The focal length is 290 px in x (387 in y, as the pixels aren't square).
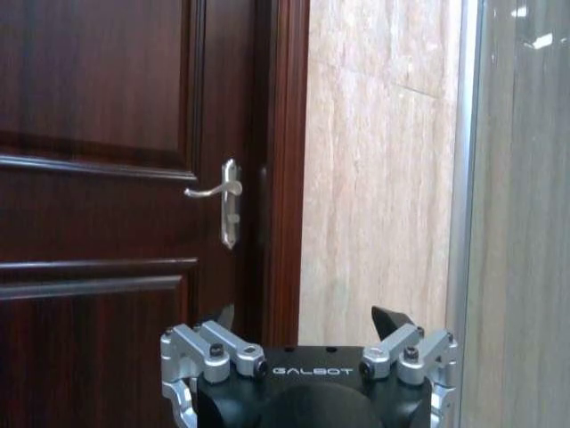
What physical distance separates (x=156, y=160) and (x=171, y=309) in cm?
23.8

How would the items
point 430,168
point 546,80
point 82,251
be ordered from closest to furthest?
1. point 82,251
2. point 430,168
3. point 546,80

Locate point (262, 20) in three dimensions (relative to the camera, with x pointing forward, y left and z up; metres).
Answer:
(0.647, 0.058, 0.328)

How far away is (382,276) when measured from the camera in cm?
72.7

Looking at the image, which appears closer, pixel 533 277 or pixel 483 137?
pixel 483 137

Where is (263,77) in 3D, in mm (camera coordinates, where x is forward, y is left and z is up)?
(638, 55, 229)

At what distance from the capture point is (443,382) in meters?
0.153

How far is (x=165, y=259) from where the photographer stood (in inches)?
24.16

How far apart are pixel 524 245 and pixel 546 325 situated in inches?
11.26

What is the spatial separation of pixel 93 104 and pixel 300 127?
0.398 meters

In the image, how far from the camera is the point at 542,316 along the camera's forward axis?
42.40 inches

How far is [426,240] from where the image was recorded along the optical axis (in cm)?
78.9

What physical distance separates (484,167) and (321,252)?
1.881ft

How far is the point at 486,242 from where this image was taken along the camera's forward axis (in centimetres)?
87.5

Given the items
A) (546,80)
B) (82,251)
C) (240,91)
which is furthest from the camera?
(546,80)

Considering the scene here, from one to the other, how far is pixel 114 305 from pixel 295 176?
0.411 meters

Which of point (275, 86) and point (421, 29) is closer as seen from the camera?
point (275, 86)

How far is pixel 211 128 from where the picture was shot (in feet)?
2.098

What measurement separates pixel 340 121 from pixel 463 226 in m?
0.446

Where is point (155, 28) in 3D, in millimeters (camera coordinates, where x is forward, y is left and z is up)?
(588, 269, 285)

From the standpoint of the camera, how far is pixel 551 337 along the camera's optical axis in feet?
3.628

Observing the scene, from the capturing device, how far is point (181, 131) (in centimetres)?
61.6
